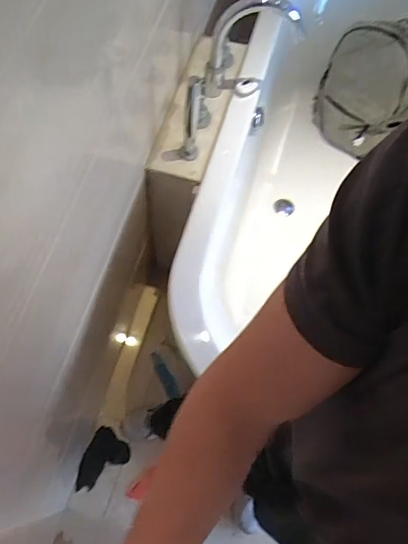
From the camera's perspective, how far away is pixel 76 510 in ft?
4.019

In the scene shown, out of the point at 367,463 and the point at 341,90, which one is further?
the point at 341,90

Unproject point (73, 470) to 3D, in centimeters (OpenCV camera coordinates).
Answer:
(-39.5, 59.8, 126.6)

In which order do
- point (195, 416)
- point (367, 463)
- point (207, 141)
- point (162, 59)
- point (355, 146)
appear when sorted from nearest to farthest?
1. point (195, 416)
2. point (367, 463)
3. point (207, 141)
4. point (162, 59)
5. point (355, 146)

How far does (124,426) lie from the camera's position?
132.2cm

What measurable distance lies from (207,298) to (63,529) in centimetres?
78.0

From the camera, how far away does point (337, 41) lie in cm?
153.0

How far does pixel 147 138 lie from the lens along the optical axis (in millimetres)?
1153

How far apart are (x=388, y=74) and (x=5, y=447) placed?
5.274ft

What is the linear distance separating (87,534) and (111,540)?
7.1 centimetres

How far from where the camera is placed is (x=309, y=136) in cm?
155.4

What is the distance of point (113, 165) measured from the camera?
108.1 centimetres

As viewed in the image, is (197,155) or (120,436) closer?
(197,155)

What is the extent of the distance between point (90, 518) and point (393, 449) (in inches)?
42.92

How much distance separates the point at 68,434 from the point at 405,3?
1657mm

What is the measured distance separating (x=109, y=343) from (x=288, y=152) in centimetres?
88.8

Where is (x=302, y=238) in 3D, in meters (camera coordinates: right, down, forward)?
(0.328, -0.110, 1.525)

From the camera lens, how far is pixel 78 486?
1.268 meters

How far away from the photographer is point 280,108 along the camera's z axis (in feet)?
5.315

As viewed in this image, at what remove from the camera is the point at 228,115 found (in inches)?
46.55

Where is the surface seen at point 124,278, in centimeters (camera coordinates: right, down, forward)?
(-28.0, 2.6, 151.6)

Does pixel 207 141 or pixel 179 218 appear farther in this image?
pixel 179 218

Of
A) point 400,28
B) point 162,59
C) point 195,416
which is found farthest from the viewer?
point 400,28
